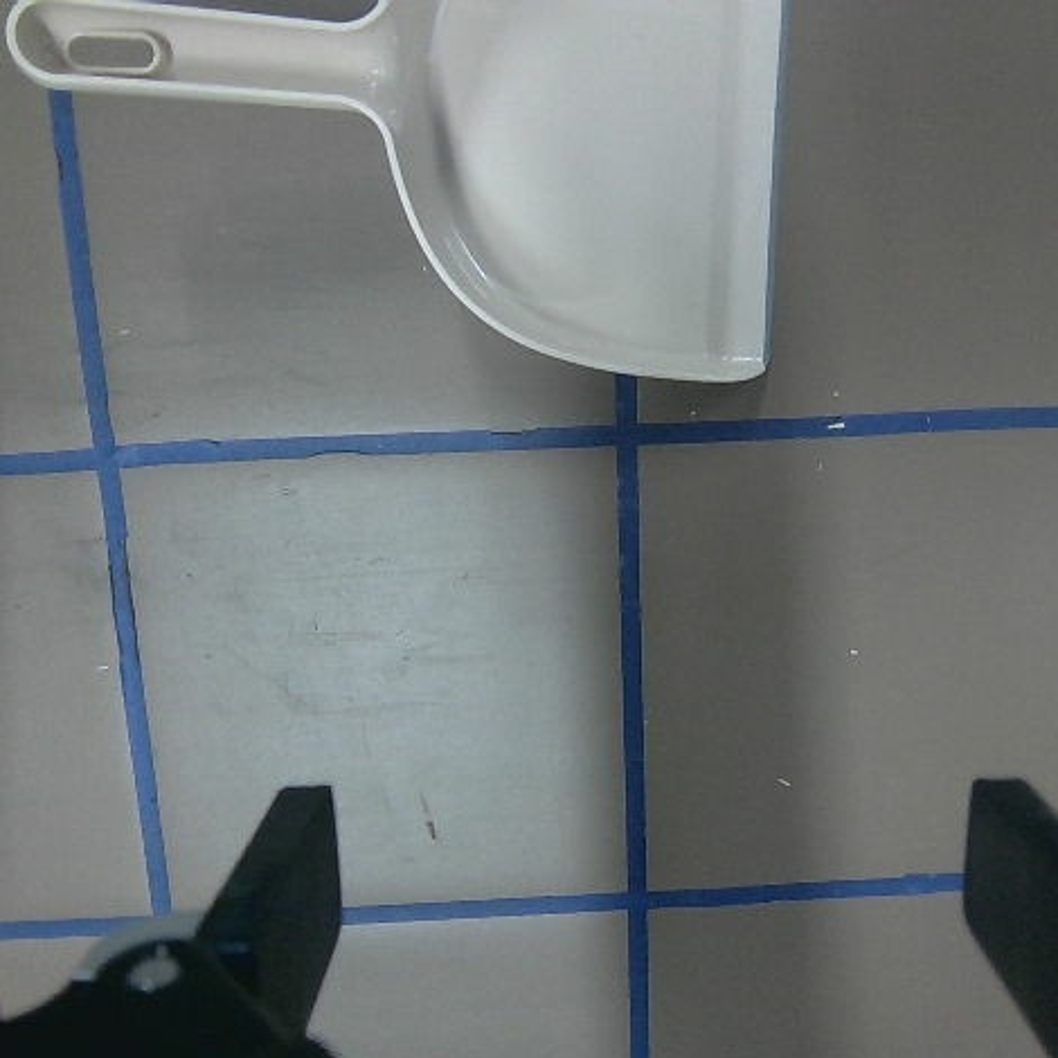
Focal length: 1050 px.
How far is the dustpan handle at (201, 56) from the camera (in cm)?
36.1
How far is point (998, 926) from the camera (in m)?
0.14
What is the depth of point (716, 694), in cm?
51.4
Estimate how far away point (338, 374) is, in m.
0.48
